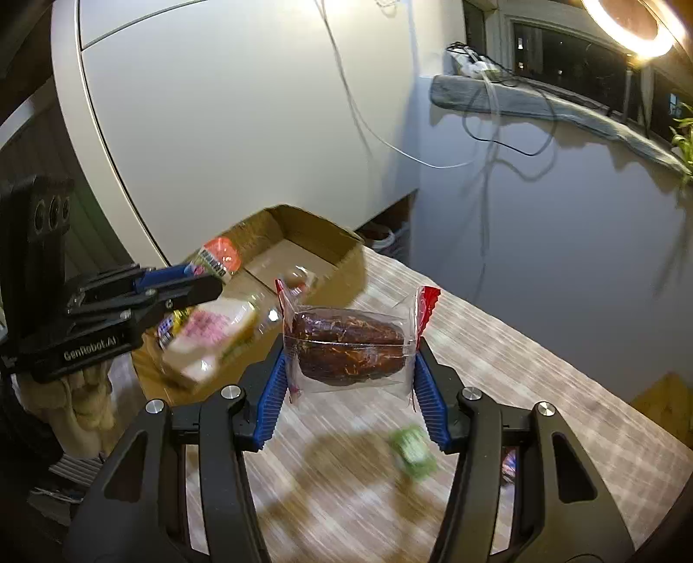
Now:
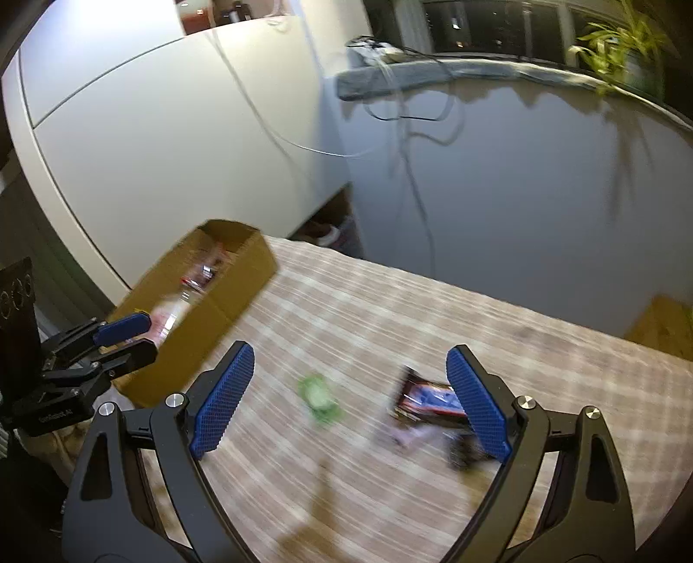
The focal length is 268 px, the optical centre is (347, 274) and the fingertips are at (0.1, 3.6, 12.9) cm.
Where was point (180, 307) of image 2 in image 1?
[246, 309]
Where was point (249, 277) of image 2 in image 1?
[338, 293]
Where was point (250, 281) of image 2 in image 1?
[338, 299]
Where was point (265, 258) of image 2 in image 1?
[358, 274]
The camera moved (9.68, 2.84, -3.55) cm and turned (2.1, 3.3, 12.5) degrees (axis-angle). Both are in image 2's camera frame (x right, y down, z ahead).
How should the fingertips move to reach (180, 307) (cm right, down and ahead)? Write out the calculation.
In image 1: (246, 309)
Lens distortion: too large to triangulate
Depth by eye ~ 27.6 cm
Right of the camera ~ -20.2 cm
Down from the camera ~ 4.0 cm
From the fingertips = (right, down, depth) - fingertips = (-20.2, 4.0, 27.6) - (0.1, 3.6, 12.9) = (-20.3, 0.4, 14.7) cm
If I closed now, would that point be between the fingertips? no
